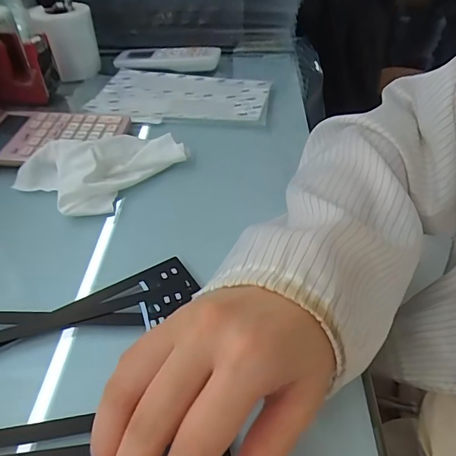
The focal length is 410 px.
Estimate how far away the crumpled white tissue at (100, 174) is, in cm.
42.8
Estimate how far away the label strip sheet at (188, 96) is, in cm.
56.8
